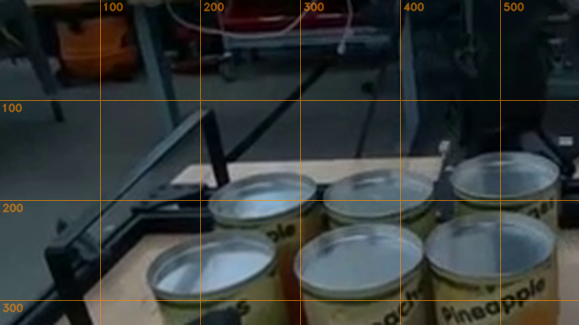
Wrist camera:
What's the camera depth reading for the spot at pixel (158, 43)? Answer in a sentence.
It's about 3.60 m away.
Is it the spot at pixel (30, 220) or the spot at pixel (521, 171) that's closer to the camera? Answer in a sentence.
It looks like the spot at pixel (521, 171) is nearer.
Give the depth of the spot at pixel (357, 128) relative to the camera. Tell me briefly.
About 3.35 m.
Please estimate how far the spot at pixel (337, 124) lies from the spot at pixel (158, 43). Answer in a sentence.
That's roughly 0.90 m.
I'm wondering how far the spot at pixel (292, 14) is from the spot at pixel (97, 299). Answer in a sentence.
That's roughly 3.08 m.
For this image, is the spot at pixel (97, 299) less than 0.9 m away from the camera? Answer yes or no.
yes
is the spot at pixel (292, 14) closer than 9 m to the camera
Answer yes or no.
yes
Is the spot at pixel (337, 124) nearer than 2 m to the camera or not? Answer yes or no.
no
